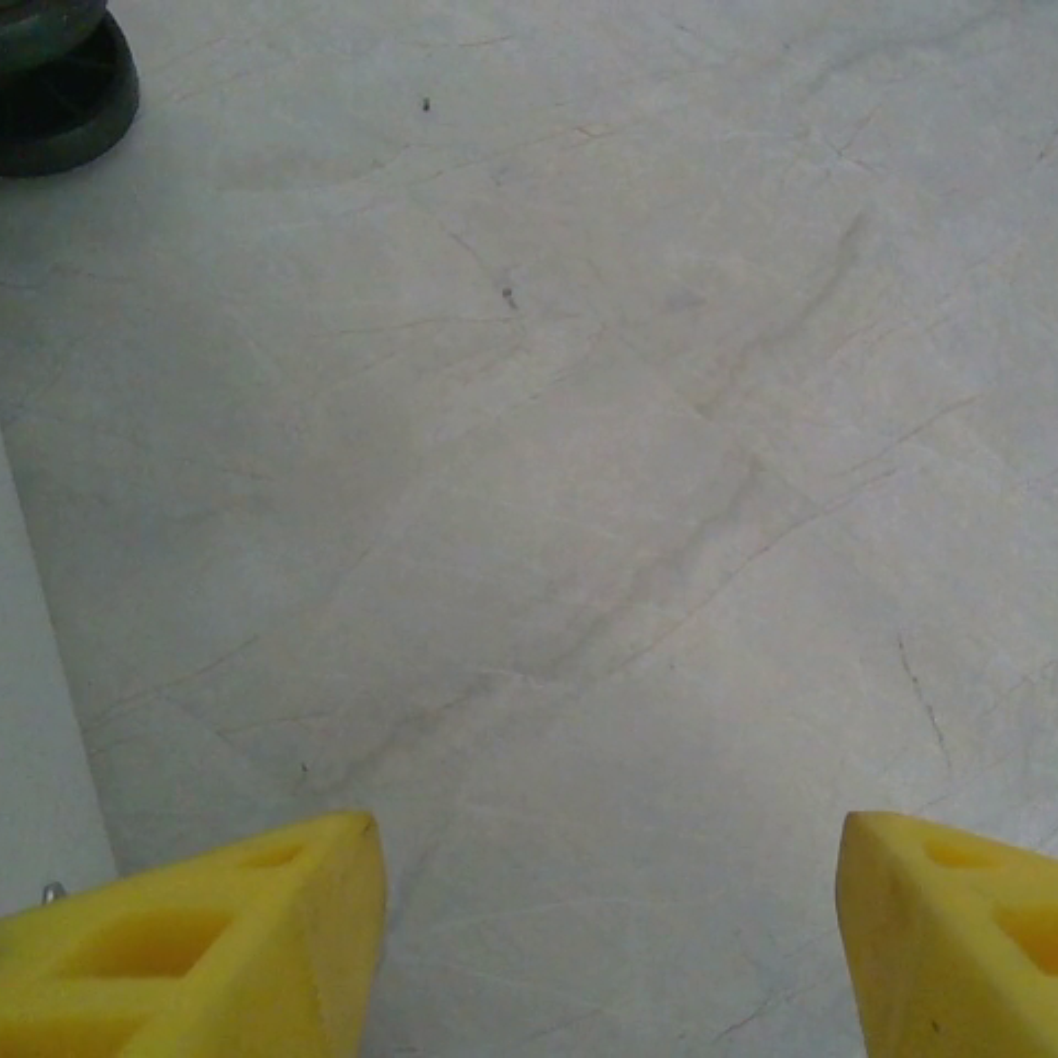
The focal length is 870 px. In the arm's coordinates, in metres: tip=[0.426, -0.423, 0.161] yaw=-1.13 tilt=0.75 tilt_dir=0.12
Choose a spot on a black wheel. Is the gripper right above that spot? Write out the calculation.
Black wheel: at (23, 89)
Where the gripper would land: (457, 800)
Error right in the picture ~ -0.112 m
Error up in the picture ~ 0.163 m
Picture right, in the arm's axes = (cos(yaw), sin(yaw)) = (cos(-1.13), sin(-1.13)) = (0.427, -0.904)
Picture up, in the arm's axes = (-sin(yaw), cos(yaw)) = (0.904, 0.427)
Move = error right * picture right + error up * picture up = -0.112 * (0.427, -0.904) + 0.163 * (0.904, 0.427) = (0.100, 0.171) m
New position = tip + move = (0.426, -0.423) + (0.100, 0.171) = (0.526, -0.252) m
Length of the move = sqrt(0.100**2 + 0.171**2) = 0.198 m
Lined up (within 0.02 m)? 0.198 >= 0.02, so no
